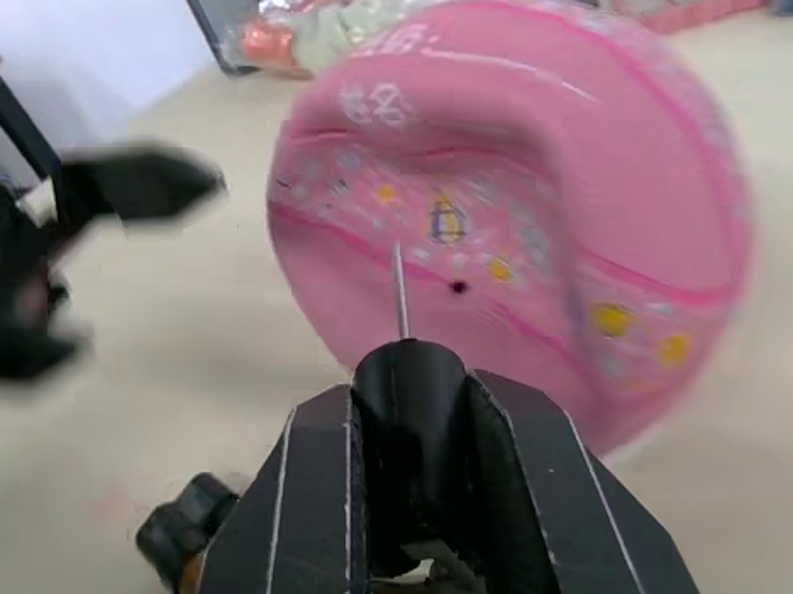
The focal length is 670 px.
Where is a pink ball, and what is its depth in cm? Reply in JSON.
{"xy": [524, 143], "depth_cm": 20.1}
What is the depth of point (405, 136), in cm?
22.7
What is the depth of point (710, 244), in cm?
18.6
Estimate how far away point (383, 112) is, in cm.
22.7
